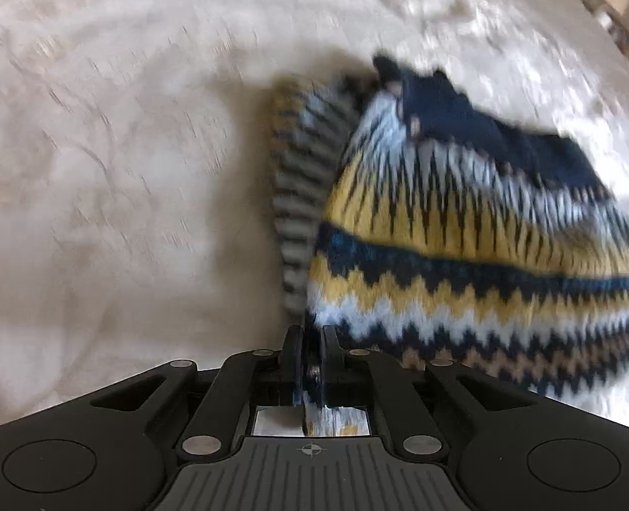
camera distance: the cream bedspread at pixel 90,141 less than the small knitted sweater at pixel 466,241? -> yes
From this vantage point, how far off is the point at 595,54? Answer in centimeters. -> That's 66.7 cm.
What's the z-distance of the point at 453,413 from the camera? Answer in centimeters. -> Approximately 7.2 cm.
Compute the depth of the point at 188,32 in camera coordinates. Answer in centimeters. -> 22.2 cm.
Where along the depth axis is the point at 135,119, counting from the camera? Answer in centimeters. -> It's about 18.2 cm away.
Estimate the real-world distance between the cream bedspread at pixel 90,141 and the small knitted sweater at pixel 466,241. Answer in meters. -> I get 0.219 m.
